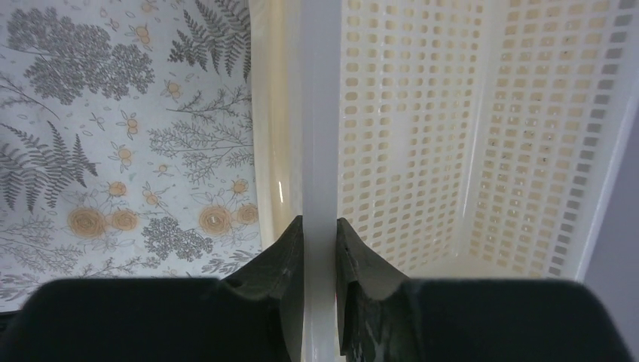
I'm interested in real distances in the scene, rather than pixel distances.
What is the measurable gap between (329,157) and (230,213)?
1.044ft

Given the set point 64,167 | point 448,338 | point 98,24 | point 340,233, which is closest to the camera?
point 448,338

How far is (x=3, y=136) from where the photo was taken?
1.108 feet

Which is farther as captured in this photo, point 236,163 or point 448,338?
point 236,163

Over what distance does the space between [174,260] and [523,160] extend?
40.8 centimetres

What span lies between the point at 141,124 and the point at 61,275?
0.219 m

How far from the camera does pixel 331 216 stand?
12.3 cm

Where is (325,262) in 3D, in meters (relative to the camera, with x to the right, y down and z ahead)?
(0.001, 0.029, 0.124)

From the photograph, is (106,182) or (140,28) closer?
(140,28)

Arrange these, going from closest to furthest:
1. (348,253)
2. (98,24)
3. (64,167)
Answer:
(348,253) < (98,24) < (64,167)

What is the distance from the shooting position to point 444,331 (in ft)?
0.102

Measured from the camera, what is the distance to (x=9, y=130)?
1.106 ft

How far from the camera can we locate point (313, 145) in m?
0.117

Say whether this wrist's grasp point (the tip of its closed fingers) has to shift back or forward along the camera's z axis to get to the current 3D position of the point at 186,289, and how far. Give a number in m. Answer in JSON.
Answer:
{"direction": "back", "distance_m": 0.115}

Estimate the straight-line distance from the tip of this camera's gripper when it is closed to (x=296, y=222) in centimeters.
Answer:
2.0

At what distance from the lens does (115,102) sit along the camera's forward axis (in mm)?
347

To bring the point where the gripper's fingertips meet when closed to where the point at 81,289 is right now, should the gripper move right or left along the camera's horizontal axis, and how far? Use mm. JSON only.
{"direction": "left", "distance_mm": 25}

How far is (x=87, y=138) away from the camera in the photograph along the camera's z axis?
0.353 m

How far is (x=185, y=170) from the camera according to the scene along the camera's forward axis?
0.384 m

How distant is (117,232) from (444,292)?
44.6cm

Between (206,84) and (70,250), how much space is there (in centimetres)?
26.0

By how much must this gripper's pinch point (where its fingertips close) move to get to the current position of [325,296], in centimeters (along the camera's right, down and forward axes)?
(0.2, 2.5, -2.4)

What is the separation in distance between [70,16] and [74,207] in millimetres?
203

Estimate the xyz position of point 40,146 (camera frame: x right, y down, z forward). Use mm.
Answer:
(-304, -41, 347)

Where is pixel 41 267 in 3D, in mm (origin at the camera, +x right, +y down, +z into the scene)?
(-339, 99, 388)

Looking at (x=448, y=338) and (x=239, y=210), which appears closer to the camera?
(x=448, y=338)

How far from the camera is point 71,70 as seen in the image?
1.084 feet
